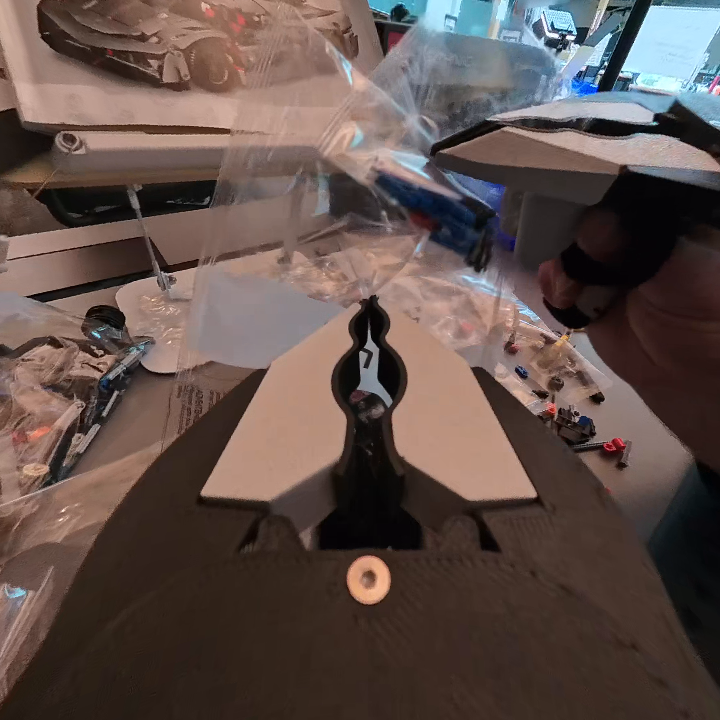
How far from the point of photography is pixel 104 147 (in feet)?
0.721

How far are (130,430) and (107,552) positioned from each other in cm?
25.8

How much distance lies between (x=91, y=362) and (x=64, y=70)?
203mm

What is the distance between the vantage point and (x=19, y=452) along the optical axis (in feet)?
0.788

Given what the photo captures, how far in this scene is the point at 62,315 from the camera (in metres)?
0.301

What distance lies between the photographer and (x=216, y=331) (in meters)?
0.164

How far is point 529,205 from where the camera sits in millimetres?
142

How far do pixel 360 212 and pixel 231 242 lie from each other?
0.076 m

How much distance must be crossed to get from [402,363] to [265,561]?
5.8cm

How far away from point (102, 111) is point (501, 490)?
0.305 m

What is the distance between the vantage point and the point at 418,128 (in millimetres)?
323

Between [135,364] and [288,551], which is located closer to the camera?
[288,551]

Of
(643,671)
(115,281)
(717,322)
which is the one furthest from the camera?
(115,281)

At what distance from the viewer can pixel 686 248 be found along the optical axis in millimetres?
143

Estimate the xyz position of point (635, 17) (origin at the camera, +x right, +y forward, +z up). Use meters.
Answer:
(0.892, 1.024, 1.110)

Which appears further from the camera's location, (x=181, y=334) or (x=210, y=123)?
(x=181, y=334)

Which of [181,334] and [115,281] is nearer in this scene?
[181,334]

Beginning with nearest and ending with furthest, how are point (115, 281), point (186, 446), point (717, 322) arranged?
point (186, 446) → point (717, 322) → point (115, 281)

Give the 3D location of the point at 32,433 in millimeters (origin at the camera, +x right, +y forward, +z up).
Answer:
(-223, 251, -49)

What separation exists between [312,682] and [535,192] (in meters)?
0.151

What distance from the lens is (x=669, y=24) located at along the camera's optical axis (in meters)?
3.547

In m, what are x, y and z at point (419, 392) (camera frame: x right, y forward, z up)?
(0.015, 0.087, -0.008)

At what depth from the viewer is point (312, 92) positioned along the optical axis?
111 mm
